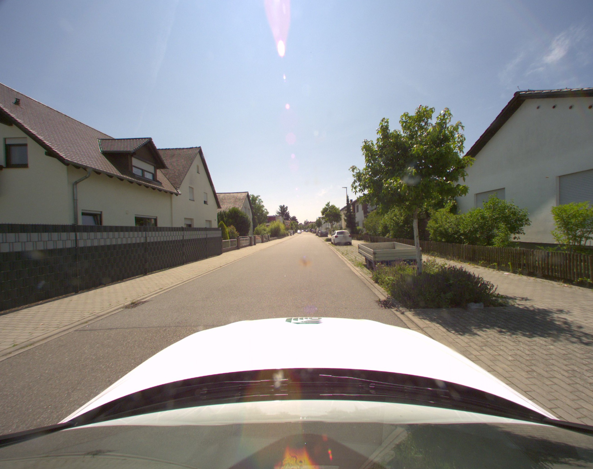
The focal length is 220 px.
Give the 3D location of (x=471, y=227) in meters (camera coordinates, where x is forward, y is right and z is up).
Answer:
(9.16, 7.07, 0.24)

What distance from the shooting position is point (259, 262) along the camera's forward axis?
11230 mm

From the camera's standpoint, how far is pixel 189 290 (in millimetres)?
6264

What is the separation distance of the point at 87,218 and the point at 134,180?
9.46 ft

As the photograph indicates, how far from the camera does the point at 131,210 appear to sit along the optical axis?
1220 centimetres

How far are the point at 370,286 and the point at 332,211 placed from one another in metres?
24.2

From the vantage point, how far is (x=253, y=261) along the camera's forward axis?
1163 cm

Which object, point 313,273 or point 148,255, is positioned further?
point 148,255

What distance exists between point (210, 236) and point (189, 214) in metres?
5.70

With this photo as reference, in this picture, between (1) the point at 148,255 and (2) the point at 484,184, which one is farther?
(2) the point at 484,184

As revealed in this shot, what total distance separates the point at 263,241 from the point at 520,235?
24.9 metres

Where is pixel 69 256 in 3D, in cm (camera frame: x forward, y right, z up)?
(588, -613, -62)

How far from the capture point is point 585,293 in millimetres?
4636

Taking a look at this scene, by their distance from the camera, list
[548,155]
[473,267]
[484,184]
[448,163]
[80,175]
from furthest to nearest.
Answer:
[484,184] → [80,175] → [548,155] → [473,267] → [448,163]

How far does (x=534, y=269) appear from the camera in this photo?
6.19 meters

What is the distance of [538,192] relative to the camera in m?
8.84

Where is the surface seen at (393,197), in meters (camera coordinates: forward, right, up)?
(5.65, 2.38, 0.89)

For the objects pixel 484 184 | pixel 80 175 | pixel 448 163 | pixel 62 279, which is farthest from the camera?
pixel 484 184

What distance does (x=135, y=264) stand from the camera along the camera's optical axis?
321 inches

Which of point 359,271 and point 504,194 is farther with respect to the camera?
point 504,194

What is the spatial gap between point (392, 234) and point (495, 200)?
8.25 meters

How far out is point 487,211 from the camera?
29.2ft

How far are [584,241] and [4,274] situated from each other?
16.0 metres
